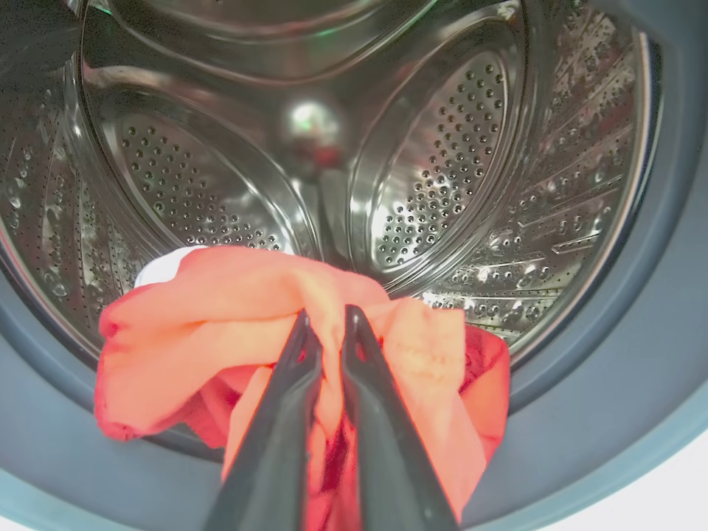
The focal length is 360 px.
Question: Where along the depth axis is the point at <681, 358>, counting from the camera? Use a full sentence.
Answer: From where the picture was taken, the point at <681, 358> is about 13 cm away.

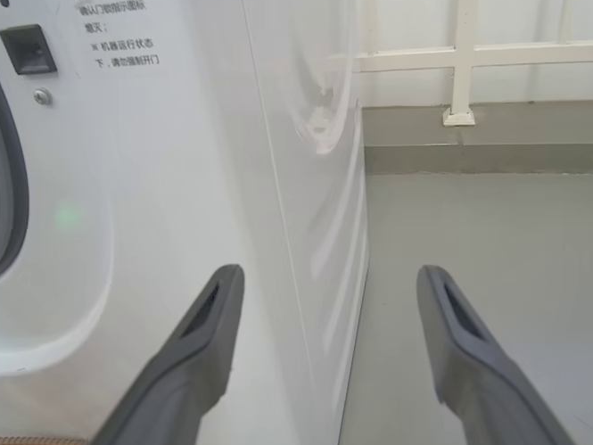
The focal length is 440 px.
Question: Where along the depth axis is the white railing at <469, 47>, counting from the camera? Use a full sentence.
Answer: From where the picture was taken, the white railing at <469, 47> is about 102 cm away.

